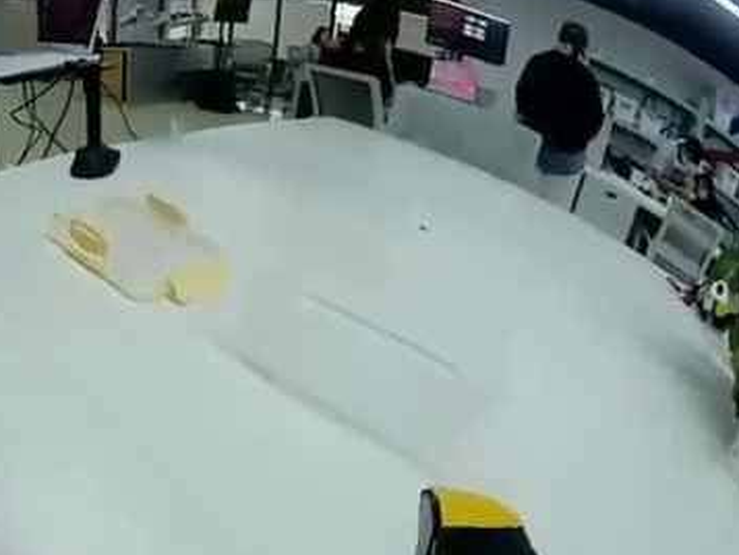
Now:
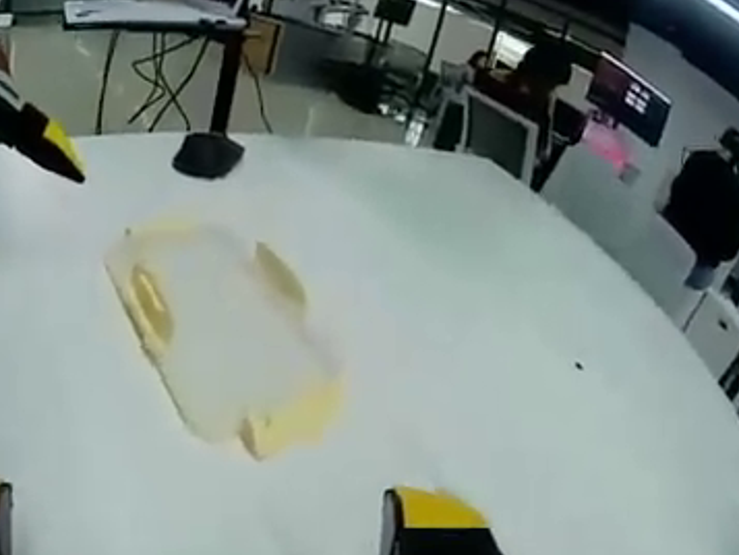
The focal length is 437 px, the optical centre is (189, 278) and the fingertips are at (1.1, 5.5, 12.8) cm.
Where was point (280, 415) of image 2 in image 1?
[188, 273]
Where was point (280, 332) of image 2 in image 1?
[177, 242]
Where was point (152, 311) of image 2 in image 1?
[89, 243]
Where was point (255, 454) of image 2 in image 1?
[178, 302]
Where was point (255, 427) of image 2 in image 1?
[176, 286]
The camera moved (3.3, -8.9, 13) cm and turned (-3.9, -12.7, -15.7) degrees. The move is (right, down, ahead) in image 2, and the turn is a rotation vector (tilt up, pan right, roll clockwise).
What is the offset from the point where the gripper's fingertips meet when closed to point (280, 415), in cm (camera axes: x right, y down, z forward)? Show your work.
In image 1: (188, 273)
Lens distortion: small
With the camera's turn undone = (188, 273) rotated by (3.9, 12.7, 15.7) degrees = (291, 256)
Disparity in y = 256 − 415 = -159 px
Pixels from centre = 256 − 278 = -22 px
Depth = (focal length × move down − pixels from centre × move ahead) / disparity = (437 × (-8.9) − (-22) × 13) / (-159) = (-3889.3 − (-286)) / (-159) = -3603.3 / (-159) = 22.7 cm
Right of the camera ≈ 5.0 cm
Down from the camera ≈ 7.4 cm
Offset = (right, down, depth) − fingertips = (5.0, 7.4, 22.7) − (1.1, 5.5, 12.8) = (3.9, 1.9, 9.9) cm
Between the fingers? no
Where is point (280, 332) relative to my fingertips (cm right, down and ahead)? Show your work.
In image 1: (177, 242)
Lens distortion: small
With the camera's turn undone = (177, 242) rotated by (3.9, 12.7, 15.7) degrees = (289, 223)
Disparity in y = 223 − 332 = -109 px
Pixels from centre = 223 − 278 = -55 px
Depth = (focal length × move down − pixels from centre × move ahead) / disparity = (437 × (-8.9) − (-55) × 13) / (-109) = (-3889.3 − (-715)) / (-109) = -3174.3 / (-109) = 29.1 cm
Right of the camera ≈ 6.2 cm
Down from the camera ≈ 3.7 cm
Offset = (right, down, depth) − fingertips = (6.2, 3.7, 29.1) − (1.1, 5.5, 12.8) = (5.1, -1.8, 16.3) cm
Between the fingers? no
